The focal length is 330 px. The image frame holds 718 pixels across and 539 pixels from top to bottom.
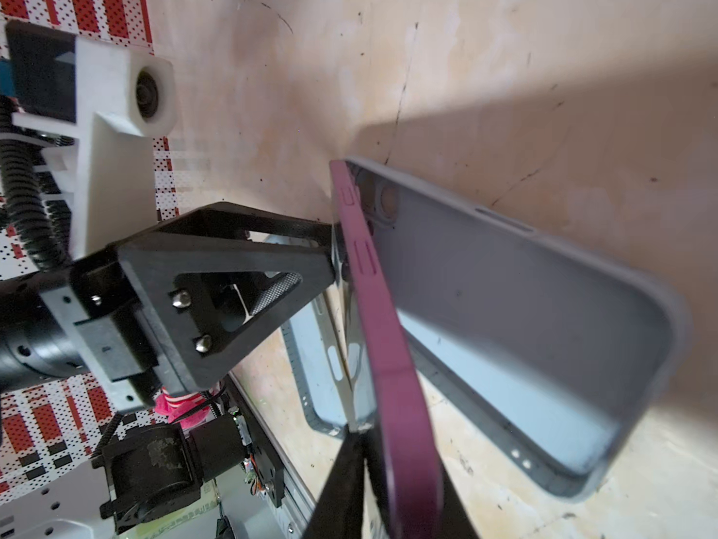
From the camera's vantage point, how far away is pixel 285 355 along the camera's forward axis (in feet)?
1.014

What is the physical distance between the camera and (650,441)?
0.287 ft

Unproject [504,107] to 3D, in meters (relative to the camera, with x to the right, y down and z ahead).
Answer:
(0.048, -0.049, 0.103)

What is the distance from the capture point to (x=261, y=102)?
247mm

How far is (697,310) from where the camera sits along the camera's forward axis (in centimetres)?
7.4

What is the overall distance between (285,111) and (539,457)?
0.226 meters

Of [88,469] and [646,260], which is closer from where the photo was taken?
[646,260]

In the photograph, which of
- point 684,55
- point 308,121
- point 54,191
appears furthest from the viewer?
point 308,121

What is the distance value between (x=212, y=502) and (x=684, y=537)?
1.007m

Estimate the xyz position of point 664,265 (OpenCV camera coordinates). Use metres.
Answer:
(0.079, -0.001, 0.077)

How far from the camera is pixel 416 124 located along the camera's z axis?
133mm

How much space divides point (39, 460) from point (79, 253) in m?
0.707

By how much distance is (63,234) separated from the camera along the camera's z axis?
0.157m

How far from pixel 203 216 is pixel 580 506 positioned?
21.7cm

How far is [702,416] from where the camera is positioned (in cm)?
7.7

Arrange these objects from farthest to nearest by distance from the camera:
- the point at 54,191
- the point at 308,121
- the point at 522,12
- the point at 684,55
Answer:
1. the point at 308,121
2. the point at 54,191
3. the point at 522,12
4. the point at 684,55

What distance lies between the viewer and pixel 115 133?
15.2cm

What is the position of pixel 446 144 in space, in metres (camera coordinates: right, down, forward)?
(0.034, -0.045, 0.123)

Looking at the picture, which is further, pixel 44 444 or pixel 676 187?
pixel 44 444

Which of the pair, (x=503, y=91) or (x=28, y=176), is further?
(x=28, y=176)

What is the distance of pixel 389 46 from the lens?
0.138 metres

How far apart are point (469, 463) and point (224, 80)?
329 millimetres

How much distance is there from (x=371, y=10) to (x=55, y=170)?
15.7 cm
